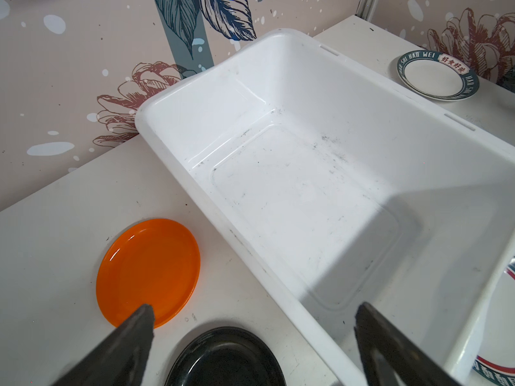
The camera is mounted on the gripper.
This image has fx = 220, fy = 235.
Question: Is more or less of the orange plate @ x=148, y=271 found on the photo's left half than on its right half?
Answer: more

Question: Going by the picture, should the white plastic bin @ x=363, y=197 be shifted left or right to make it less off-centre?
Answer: left

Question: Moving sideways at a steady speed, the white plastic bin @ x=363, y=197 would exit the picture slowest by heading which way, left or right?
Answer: left

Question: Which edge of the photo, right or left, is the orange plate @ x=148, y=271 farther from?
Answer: right

